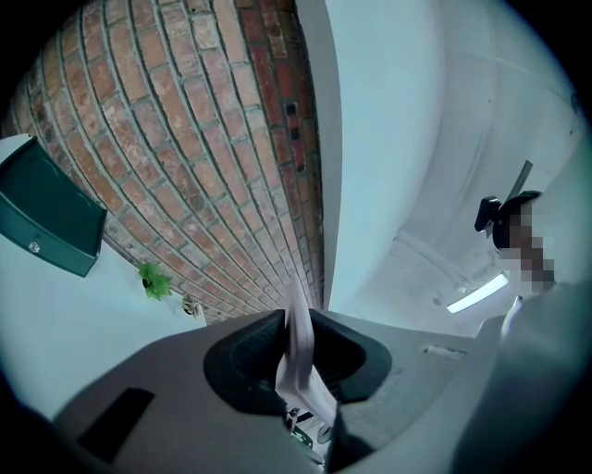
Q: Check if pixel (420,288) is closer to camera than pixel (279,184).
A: No.
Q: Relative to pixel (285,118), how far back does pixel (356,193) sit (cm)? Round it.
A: Pixel (356,193) is farther by 19 centimetres.
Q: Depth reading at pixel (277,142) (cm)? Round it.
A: Close to 38 centimetres.
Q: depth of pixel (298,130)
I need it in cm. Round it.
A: I'd estimate 39 centimetres.
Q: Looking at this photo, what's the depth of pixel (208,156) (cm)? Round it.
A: Pixel (208,156) sits about 30 centimetres away.
